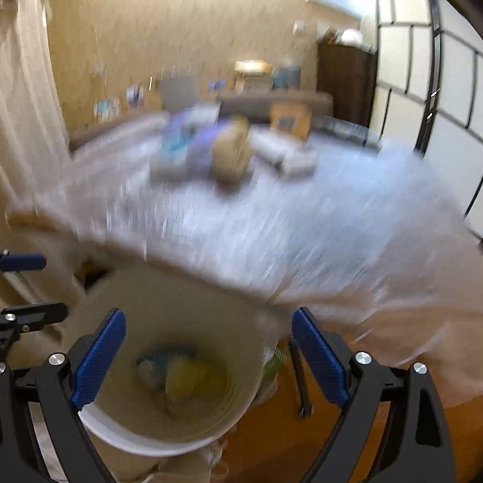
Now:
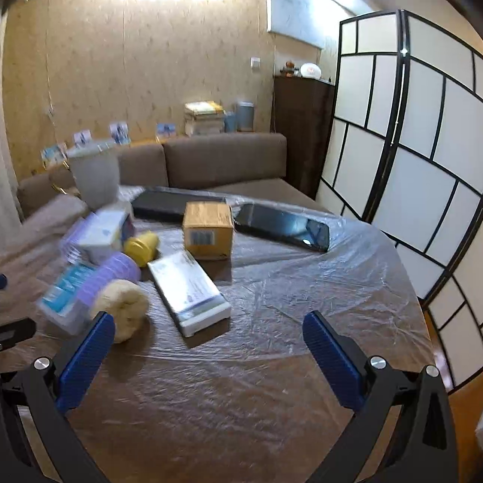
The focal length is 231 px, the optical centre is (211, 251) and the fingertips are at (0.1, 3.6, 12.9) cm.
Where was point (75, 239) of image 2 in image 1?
[176, 122]
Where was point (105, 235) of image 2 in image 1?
[206, 116]
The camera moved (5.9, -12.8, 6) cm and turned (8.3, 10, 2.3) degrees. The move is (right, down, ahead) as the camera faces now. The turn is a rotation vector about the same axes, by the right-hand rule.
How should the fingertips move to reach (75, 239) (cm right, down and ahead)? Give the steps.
In image 1: (176, 122)
Lens distortion: too large to triangulate
Estimated depth: about 25.1 cm
Right of the camera: about -16.8 cm
Down from the camera: about -1.5 cm
Offset = (right, down, depth) - fingertips = (-16.8, -1.5, 25.1) - (0.1, 3.6, 12.9) = (-16.9, -5.1, 12.2) cm
Would closing now pinch that exact spot? no
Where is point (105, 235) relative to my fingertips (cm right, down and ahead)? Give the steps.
In image 1: (206, 116)
Lens distortion: too large to triangulate
Estimated depth: about 24.6 cm
Right of the camera: about -12.2 cm
Down from the camera: about -1.8 cm
Offset = (right, down, depth) - fingertips = (-12.2, -1.8, 24.6) - (0.1, 3.6, 12.9) = (-12.3, -5.4, 11.7) cm
Would closing now pinch that exact spot? no
